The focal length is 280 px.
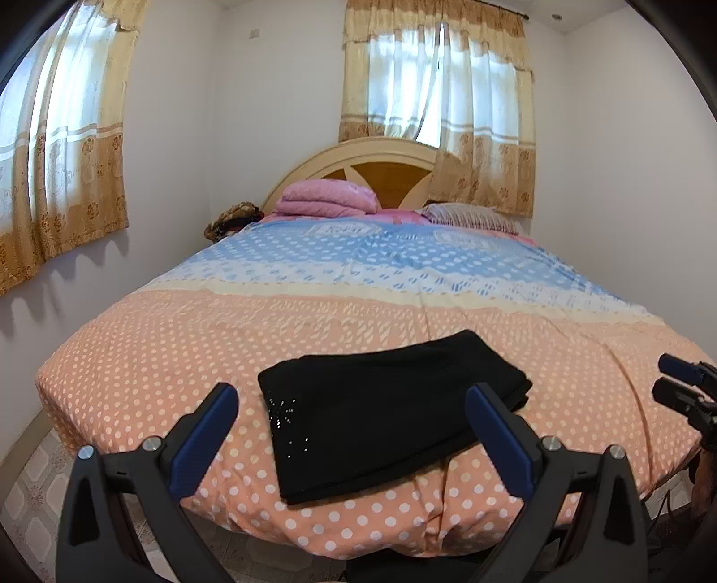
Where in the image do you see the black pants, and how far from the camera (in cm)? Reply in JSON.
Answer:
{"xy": [385, 403], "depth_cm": 27.1}

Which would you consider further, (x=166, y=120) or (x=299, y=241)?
(x=166, y=120)

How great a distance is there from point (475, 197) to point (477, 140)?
0.440 m

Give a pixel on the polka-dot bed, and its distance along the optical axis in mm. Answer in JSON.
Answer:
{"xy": [179, 350], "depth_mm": 379}

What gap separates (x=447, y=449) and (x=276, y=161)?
2.134 m

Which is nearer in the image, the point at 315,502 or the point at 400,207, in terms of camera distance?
the point at 315,502

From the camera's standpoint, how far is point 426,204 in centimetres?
181.8

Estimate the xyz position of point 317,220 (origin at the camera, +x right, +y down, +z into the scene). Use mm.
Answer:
(-163, -428, 1326)

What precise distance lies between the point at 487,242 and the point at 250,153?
1813 mm

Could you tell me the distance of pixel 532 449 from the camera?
6.1 cm

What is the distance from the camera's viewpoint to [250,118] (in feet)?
5.554

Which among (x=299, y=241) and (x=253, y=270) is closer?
(x=253, y=270)

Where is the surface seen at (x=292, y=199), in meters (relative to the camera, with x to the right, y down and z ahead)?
(-0.336, -0.633, 1.517)

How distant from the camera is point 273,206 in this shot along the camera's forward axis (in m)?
1.946

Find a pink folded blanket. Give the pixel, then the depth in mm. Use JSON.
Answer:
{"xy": [326, 199], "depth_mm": 1496}

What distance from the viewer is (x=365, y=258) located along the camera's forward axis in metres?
0.805

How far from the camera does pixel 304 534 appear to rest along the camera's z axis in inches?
6.90

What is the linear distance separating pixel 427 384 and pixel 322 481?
156 mm

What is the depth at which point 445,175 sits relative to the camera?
168.3 centimetres

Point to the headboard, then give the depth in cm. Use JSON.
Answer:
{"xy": [381, 157], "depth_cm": 171.4}

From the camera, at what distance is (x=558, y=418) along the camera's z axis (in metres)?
0.251
